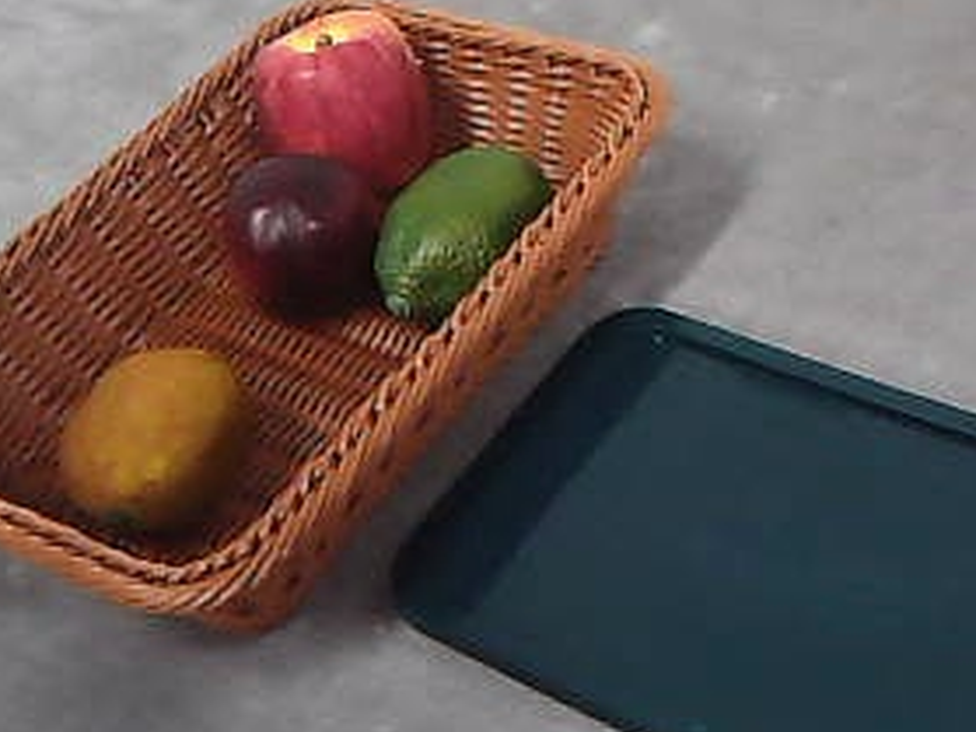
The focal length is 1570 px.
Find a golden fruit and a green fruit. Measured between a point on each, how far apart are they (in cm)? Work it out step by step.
Golden fruit: at (155, 439), depth ≈ 53.0 cm
Green fruit: at (460, 222), depth ≈ 57.4 cm
Gap in the image plane ≈ 12.7 cm
Depth gap = 57.4 - 53.0 = 4.4 cm
Straight-line distance = √(gap in the image plane² + depth gap²) = √(12.7² + 4.4²) = 13.4 cm
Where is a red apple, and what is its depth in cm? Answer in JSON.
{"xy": [351, 89], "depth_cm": 61.6}
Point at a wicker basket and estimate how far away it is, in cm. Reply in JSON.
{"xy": [36, 341], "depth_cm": 59.7}
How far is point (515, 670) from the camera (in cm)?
50.8
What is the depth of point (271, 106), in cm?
63.1
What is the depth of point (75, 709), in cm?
52.7
